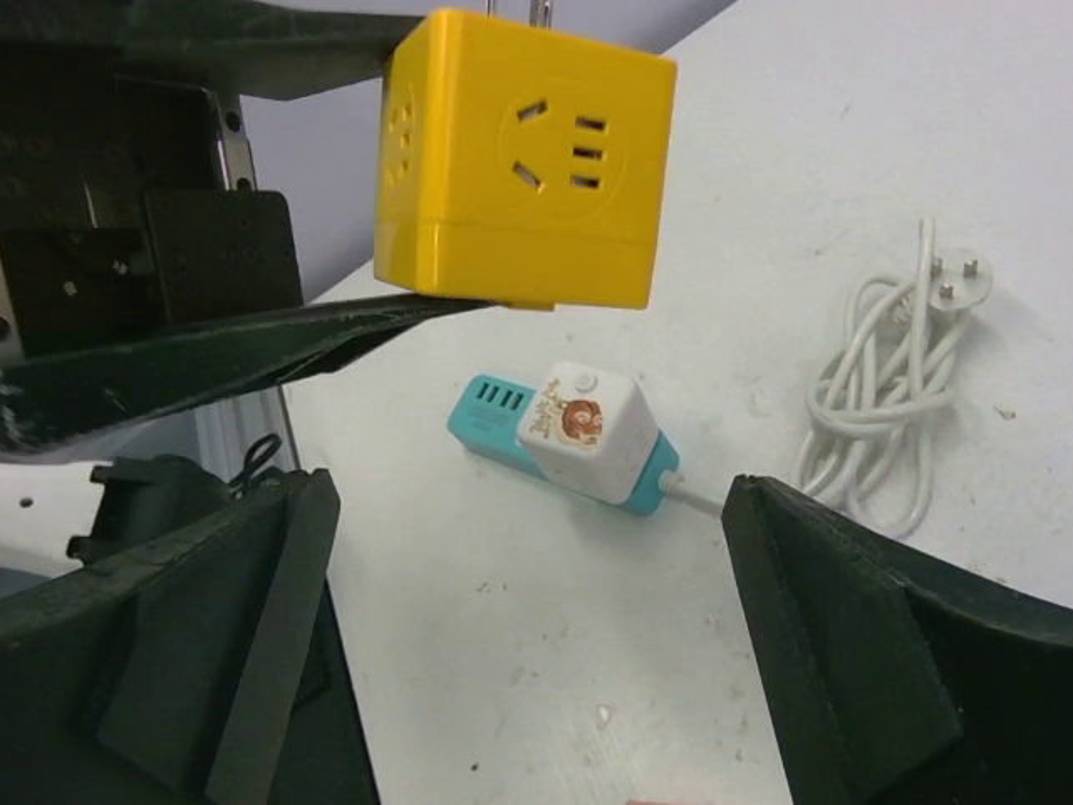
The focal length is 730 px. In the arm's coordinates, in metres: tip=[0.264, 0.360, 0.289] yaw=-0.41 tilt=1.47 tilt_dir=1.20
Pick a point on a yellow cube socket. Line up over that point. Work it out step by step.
Yellow cube socket: at (525, 118)
Where the gripper would land: (766, 721)
Offset right in the picture: about 0.016 m (measured in the arm's xy plane; from this camera angle, the point appears left of the landing spot)
Offset up in the picture: about 0.069 m
Picture right, in the arm's axes = (cos(yaw), sin(yaw)) = (cos(-0.41), sin(-0.41)) = (0.917, -0.399)
Picture up, in the arm's axes = (-sin(yaw), cos(yaw)) = (0.399, 0.917)
Move = offset right * picture right + offset up * picture up = 0.016 * (0.917, -0.399) + 0.069 * (0.399, 0.917) = (0.042, 0.057) m
New position = tip + move = (0.264, 0.360) + (0.042, 0.057) = (0.306, 0.417) m
Distance to move = sqrt(0.042^2 + 0.057^2) = 0.071 m
Lined up to begin with (within 0.02 m)? 0.071 >= 0.02, so no
